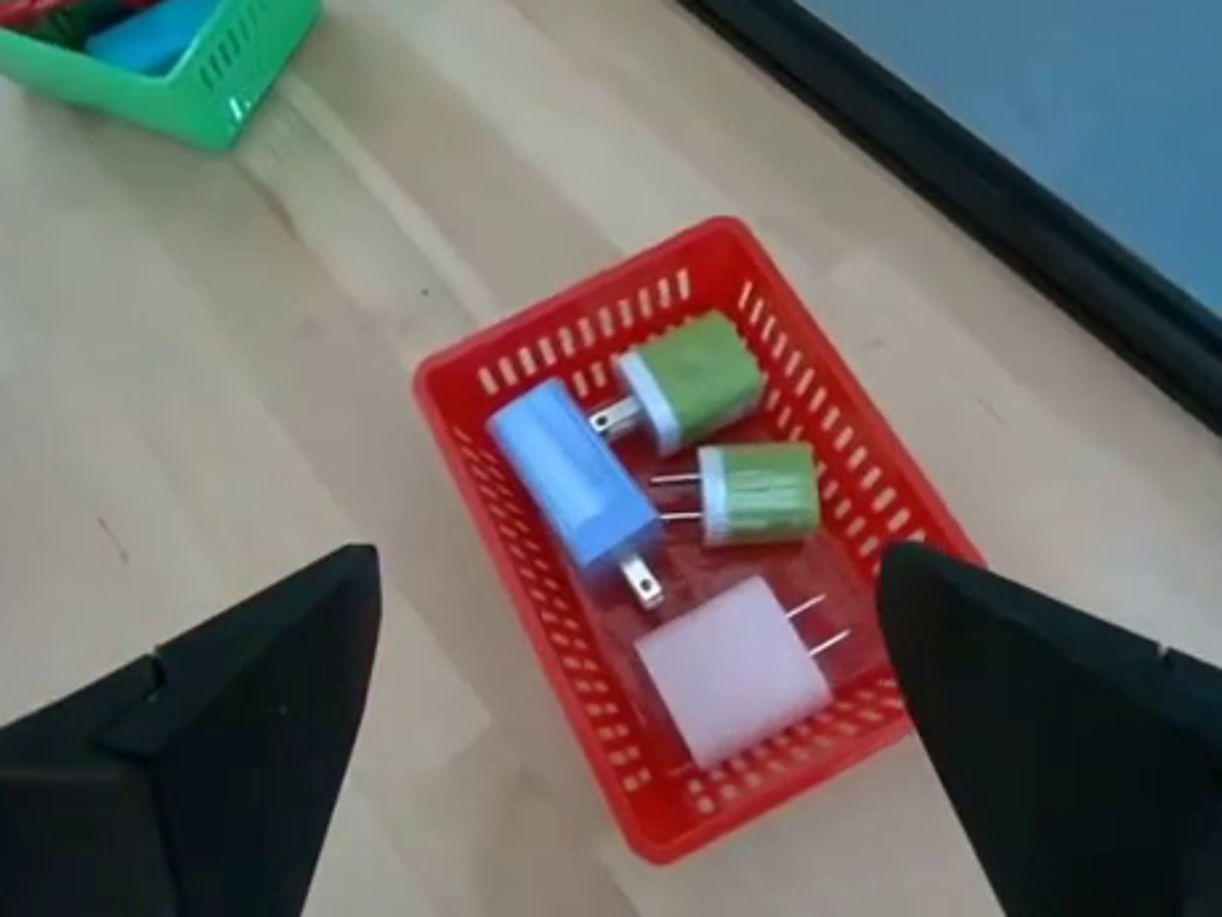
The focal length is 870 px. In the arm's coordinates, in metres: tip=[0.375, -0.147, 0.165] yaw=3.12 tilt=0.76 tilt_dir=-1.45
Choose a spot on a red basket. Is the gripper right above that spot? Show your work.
Red basket: at (678, 806)
Going straight down, the gripper lands at: (671, 700)
Offset right in the image ≈ 0.001 m
Offset up in the image ≈ -0.028 m
Image right, in the arm's axes = (cos(yaw), sin(yaw)) = (cos(3.12), sin(3.12)) = (-1.000, 0.022)
Image up, in the arm's axes = (-sin(yaw), cos(yaw)) = (-0.022, -1.000)
Move = offset right * image right + offset up * image up = 0.001 * (-1.000, 0.022) + (-0.028) * (-0.022, -1.000) = (0.000, 0.028) m
Goal = tip + move = (0.375, -0.147) + (0.000, 0.028) = (0.375, -0.119) m
Length of the move = sqrt(0.000^2 + 0.028^2) = 0.028 m
Lined up (within 0.02 m)? 0.028 >= 0.02, so no
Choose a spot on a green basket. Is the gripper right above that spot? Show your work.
Green basket: at (195, 104)
Going straight down, the gripper lands at: (671, 700)
Offset right in the image ≈ -0.177 m
Offset up in the image ≈ 0.227 m
Image right, in the arm's axes = (cos(yaw), sin(yaw)) = (cos(3.12), sin(3.12)) = (-1.000, 0.022)
Image up, in the arm's axes = (-sin(yaw), cos(yaw)) = (-0.022, -1.000)
Move = offset right * image right + offset up * image up = -0.177 * (-1.000, 0.022) + 0.227 * (-0.022, -1.000) = (0.172, -0.231) m
Goal = tip + move = (0.375, -0.147) + (0.172, -0.231) = (0.547, -0.378) m
Length of the move = sqrt(0.172^2 + (-0.231)^2) = 0.288 m
Lined up (within 0.02 m)? 0.288 >= 0.02, so no
